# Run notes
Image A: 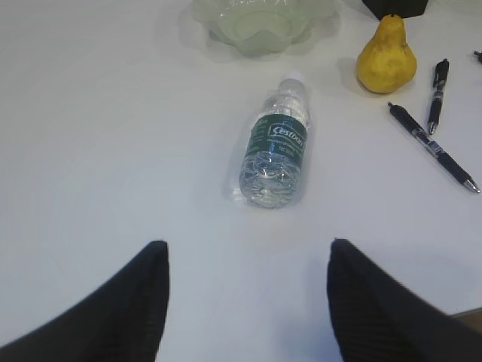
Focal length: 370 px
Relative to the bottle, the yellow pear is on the right in the image.
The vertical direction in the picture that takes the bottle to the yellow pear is up.
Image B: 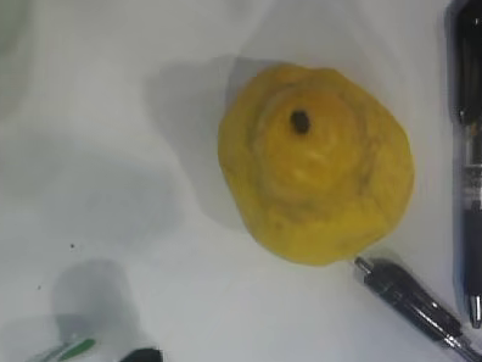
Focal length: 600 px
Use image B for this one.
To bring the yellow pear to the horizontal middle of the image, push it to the left.
